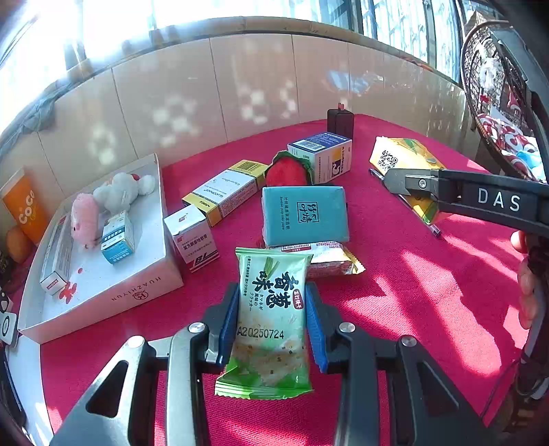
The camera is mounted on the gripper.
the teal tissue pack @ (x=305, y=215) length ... 73 millimetres
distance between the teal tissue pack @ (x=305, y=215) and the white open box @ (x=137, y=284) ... 153 millimetres
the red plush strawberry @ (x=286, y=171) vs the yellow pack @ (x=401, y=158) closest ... The yellow pack
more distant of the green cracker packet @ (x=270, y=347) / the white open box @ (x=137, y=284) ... The white open box
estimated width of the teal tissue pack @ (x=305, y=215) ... 49 millimetres
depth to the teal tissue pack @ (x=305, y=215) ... 174 millimetres
